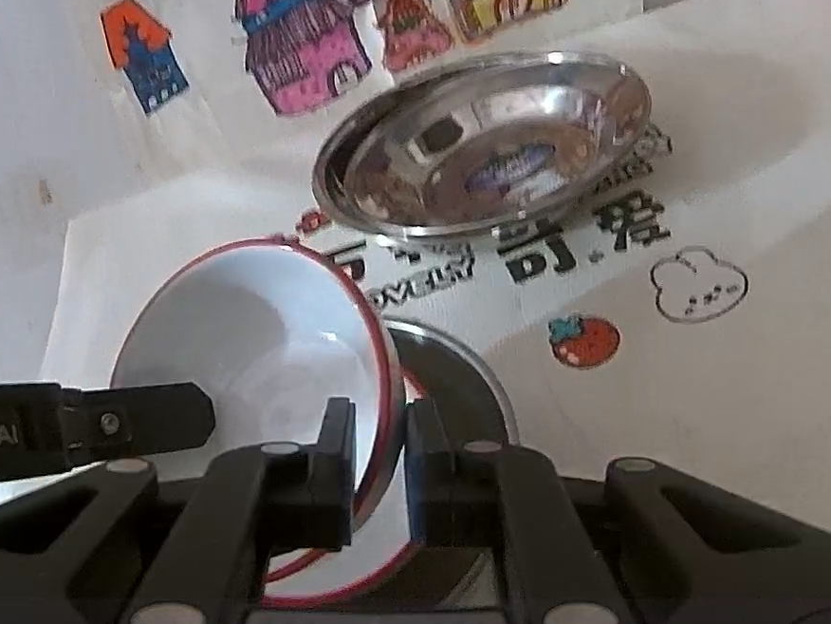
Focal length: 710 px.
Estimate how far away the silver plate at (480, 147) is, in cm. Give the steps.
Physical size ≈ 17.2 cm
Edge pixels: (315, 194), (650, 100)
Size in the image = sqrt((650 - 315)^2 + (194 - 100)^2) = 348 px
Depth = focal length * physical size / size in the image = 710 * 17.2 / 348 = 35.1 cm
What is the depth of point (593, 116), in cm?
34.4
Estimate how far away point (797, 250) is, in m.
0.262
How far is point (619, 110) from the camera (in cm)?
32.6
